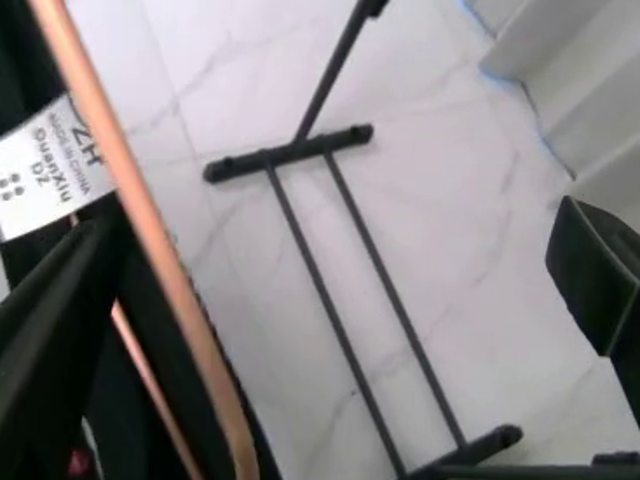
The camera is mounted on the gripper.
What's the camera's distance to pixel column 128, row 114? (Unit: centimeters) 117.3
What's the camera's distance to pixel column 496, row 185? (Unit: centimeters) 137.4
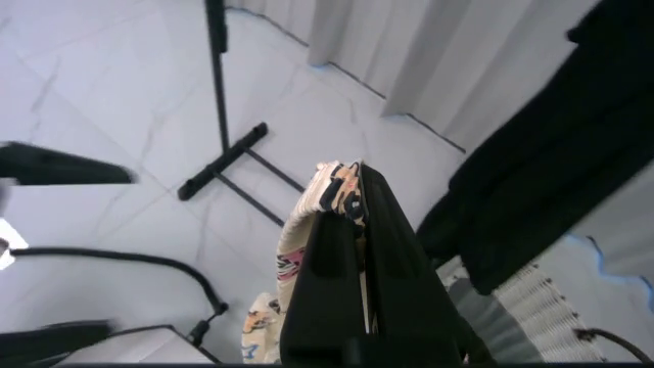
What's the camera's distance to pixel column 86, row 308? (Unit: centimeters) 83.5
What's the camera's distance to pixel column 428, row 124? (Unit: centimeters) 138.9
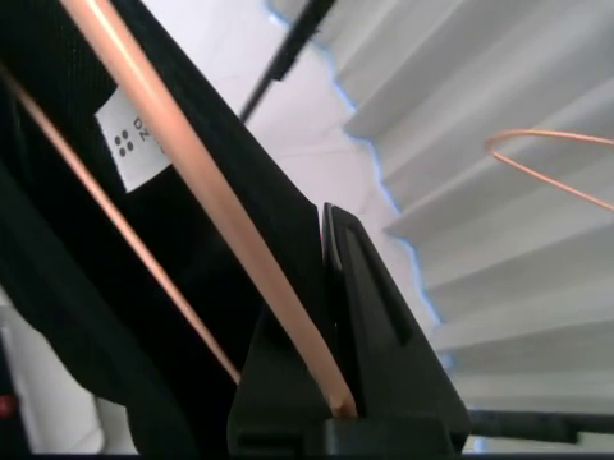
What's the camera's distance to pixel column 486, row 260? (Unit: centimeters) 129.7
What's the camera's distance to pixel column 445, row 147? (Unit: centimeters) 134.4
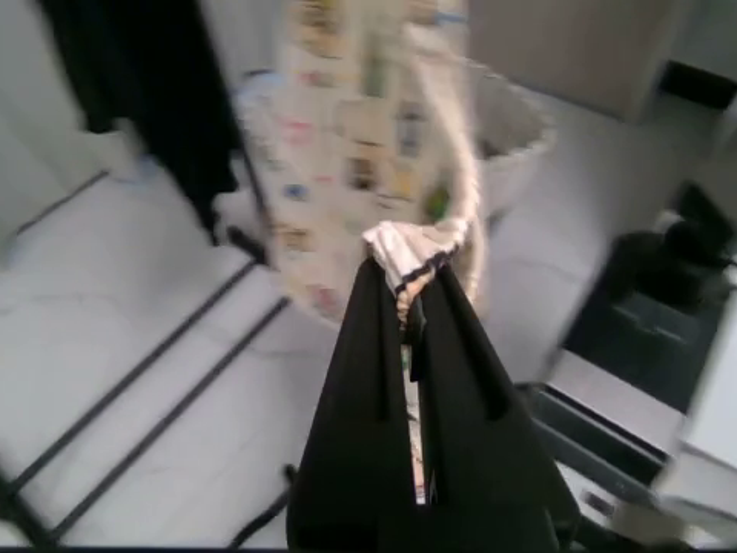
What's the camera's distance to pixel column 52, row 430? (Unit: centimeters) 101.6
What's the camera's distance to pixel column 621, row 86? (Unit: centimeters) 144.1
